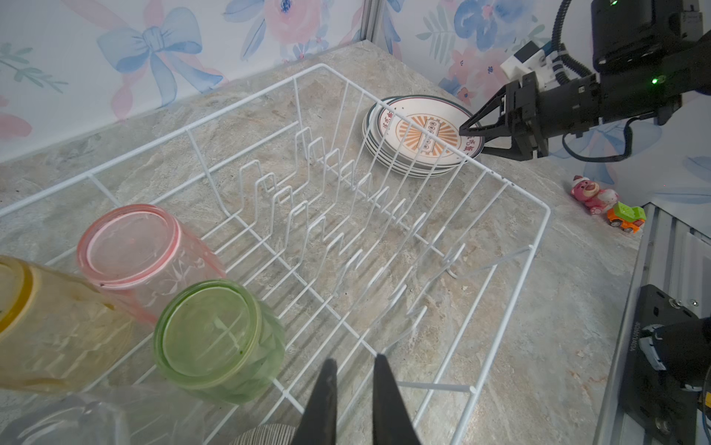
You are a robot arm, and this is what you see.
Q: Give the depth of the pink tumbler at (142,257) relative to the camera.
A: 17.9 cm, roughly.
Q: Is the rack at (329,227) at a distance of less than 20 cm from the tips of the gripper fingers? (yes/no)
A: no
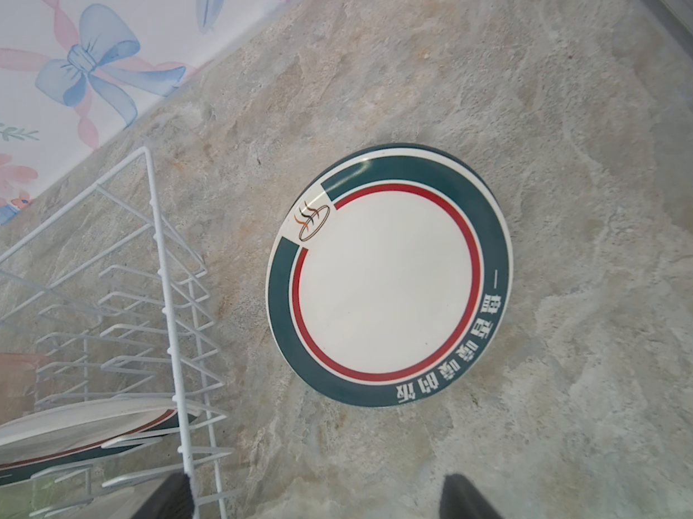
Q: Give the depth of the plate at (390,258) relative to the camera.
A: 28.1 cm, roughly.
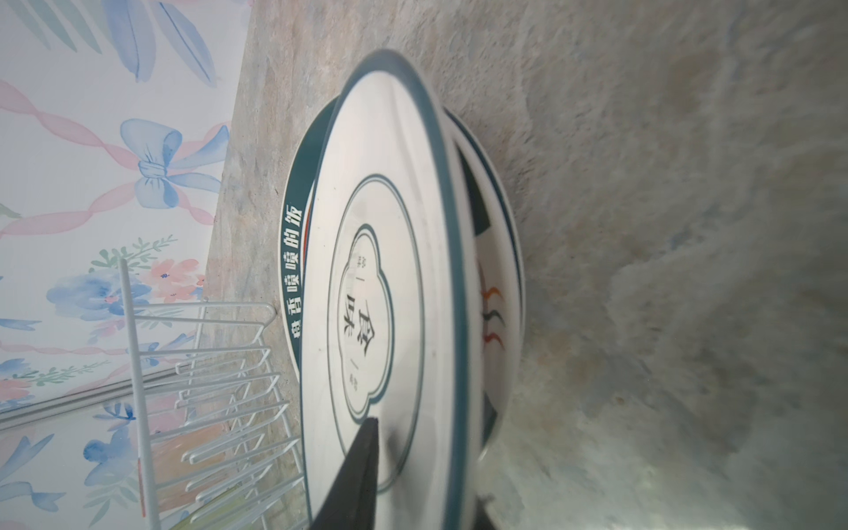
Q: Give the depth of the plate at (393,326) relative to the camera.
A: 10.6 cm, roughly.
